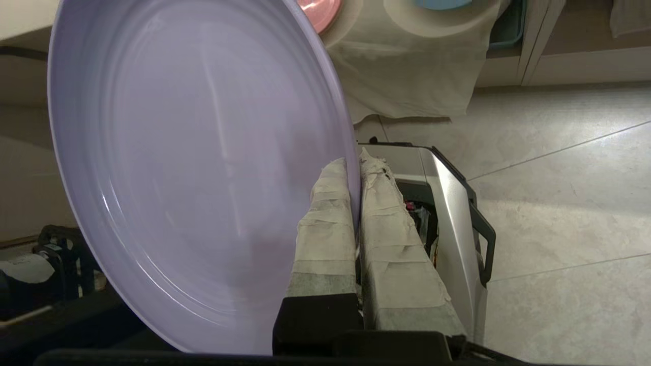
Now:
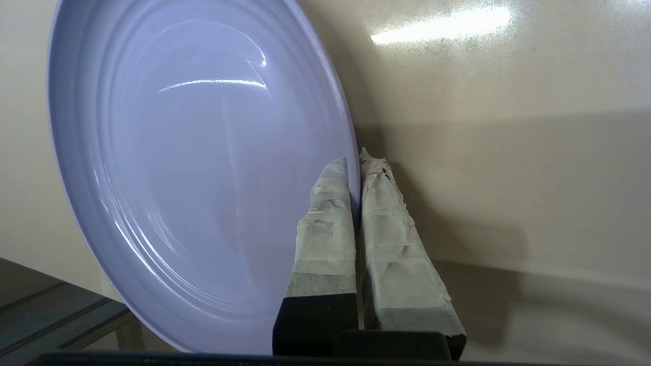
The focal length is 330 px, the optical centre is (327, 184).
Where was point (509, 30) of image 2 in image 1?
out of view
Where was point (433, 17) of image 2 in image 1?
out of view
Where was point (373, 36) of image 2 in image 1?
out of view
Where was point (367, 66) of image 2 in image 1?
out of view
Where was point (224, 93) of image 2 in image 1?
out of view
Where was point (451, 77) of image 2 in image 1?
out of view
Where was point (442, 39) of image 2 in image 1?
out of view
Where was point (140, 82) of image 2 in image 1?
out of view
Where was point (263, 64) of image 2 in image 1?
out of view
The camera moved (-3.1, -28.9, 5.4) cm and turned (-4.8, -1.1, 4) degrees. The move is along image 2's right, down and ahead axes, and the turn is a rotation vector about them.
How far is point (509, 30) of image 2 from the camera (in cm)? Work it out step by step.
Same point in image 1: out of view, so can't triangulate
Depth ≈ 10.9 cm
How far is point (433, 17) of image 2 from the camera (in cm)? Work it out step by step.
Same point in image 1: out of view, so can't triangulate
Depth ≈ 11.7 cm
